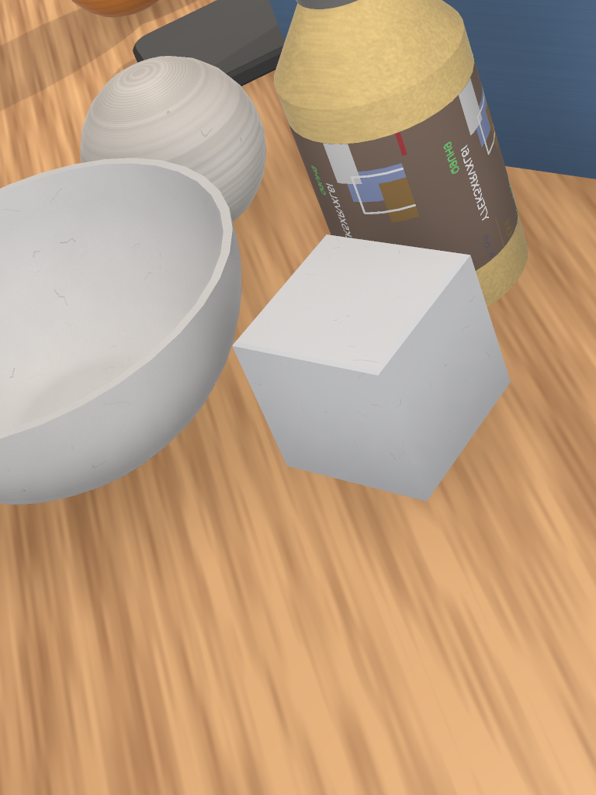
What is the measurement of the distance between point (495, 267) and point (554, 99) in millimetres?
65

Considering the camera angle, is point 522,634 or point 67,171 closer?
point 522,634

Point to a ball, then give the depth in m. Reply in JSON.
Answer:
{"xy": [181, 124], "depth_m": 0.546}

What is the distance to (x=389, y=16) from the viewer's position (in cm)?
45.7

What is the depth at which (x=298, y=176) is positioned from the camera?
603 mm

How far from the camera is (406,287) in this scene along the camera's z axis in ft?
1.461

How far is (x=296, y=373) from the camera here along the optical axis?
44.4 centimetres

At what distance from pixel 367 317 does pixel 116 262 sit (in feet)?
0.465

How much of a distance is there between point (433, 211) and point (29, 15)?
37.8cm

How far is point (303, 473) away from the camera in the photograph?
0.480 meters

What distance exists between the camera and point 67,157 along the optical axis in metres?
0.672

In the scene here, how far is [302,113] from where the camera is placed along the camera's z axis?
1.544 ft

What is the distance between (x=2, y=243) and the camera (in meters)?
0.555

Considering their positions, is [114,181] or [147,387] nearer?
[147,387]

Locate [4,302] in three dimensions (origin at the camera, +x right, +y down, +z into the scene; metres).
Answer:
(-0.102, -0.033, 0.557)

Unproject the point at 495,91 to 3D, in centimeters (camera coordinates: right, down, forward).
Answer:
(6.7, -10.3, 54.2)

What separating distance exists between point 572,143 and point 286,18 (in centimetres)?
11.8

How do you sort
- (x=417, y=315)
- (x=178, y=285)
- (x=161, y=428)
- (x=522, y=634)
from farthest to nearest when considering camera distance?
(x=178, y=285) > (x=161, y=428) > (x=417, y=315) > (x=522, y=634)
